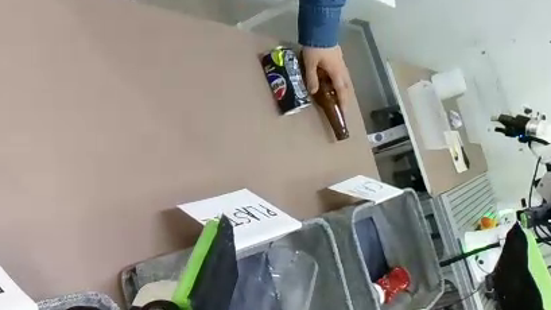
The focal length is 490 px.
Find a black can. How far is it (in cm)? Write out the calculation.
Location: (280, 62)
Edge pixels: (276, 49), (297, 111)
Size in the image = √((297 − 276)² + (111 − 49)²) = 65 px
Actual size ≈ 11.2 cm
Distance from the camera = focal length × actual size ÷ size in the image = 490 × 11.2 ÷ 65 = 84.4 cm
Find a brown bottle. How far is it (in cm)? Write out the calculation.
Location: (325, 97)
Edge pixels: (319, 82), (342, 139)
Size in the image = √((342 − 319)² + (139 − 82)²) = 61 px
Actual size ≈ 11.8 cm
Distance from the camera = focal length × actual size ÷ size in the image = 490 × 11.8 ÷ 61 = 94.8 cm
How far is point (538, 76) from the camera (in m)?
3.193
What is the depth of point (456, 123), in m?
2.403
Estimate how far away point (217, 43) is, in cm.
75.0
